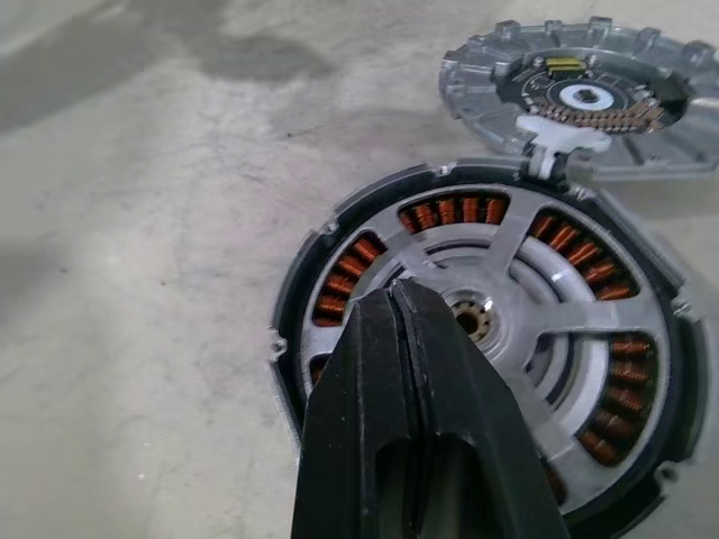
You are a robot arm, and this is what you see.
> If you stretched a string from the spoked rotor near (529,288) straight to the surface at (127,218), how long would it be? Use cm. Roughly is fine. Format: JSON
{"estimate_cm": 15}
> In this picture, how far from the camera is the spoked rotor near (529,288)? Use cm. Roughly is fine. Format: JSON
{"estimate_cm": 11}
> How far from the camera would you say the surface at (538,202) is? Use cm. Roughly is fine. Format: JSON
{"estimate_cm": 12}
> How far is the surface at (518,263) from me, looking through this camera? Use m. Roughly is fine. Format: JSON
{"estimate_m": 0.12}
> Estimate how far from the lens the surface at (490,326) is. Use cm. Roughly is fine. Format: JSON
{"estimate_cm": 11}
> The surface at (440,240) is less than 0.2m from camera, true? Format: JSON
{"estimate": true}
